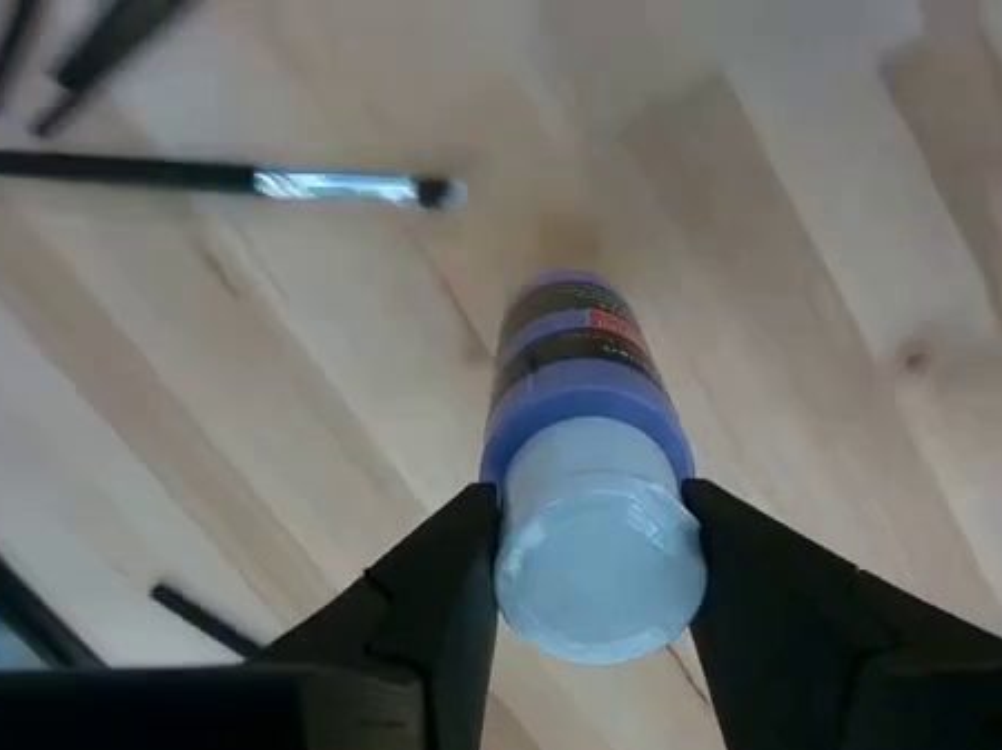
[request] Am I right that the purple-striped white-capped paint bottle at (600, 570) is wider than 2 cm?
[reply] yep
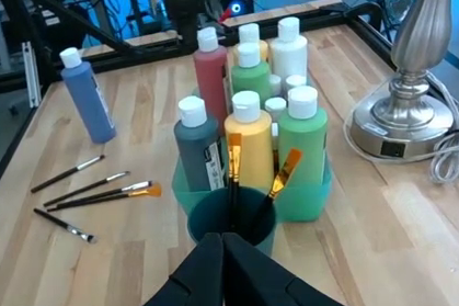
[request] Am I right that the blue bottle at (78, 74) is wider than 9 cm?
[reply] nope
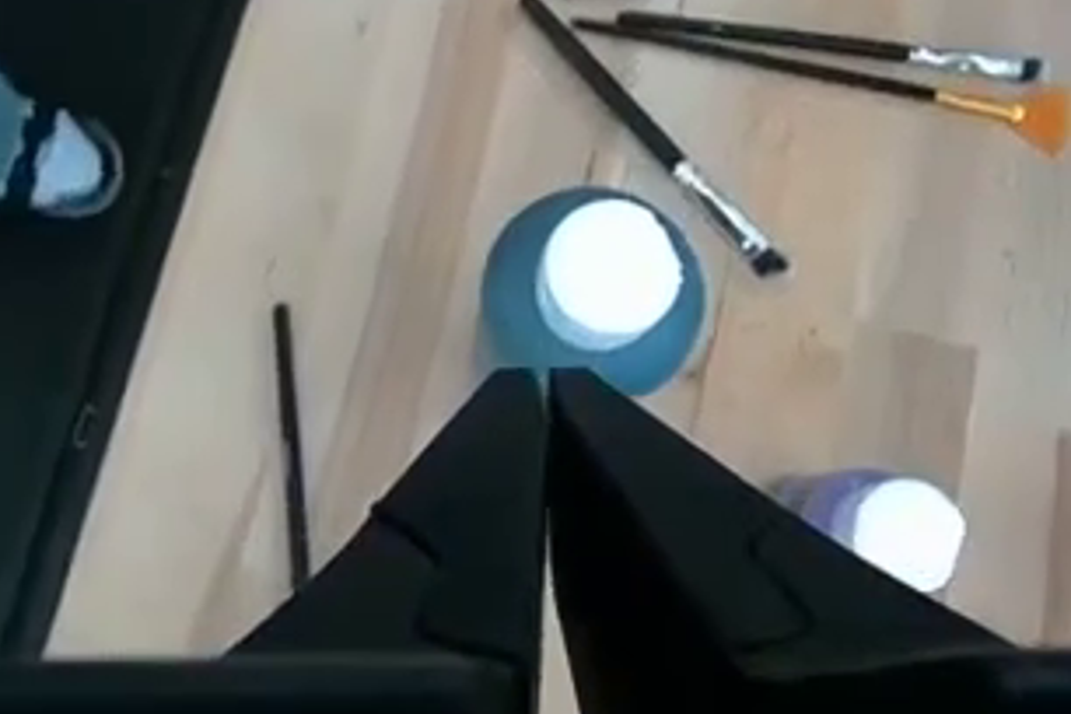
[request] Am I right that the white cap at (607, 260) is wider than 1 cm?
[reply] yep
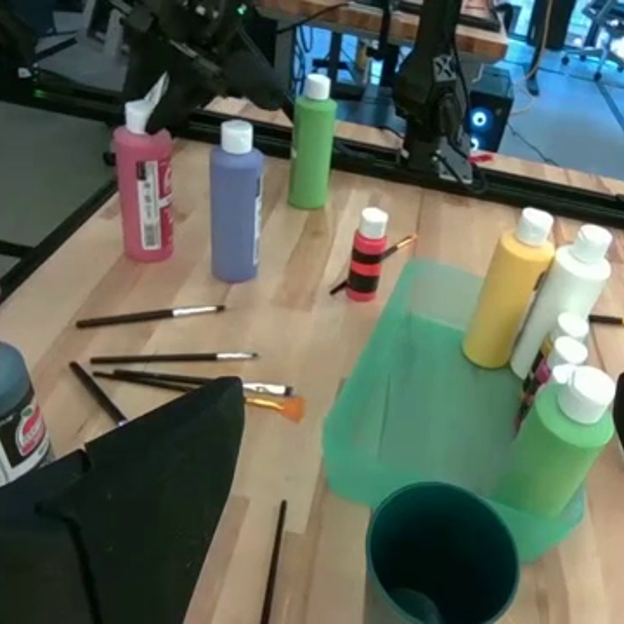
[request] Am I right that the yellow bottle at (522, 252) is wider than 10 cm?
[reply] nope
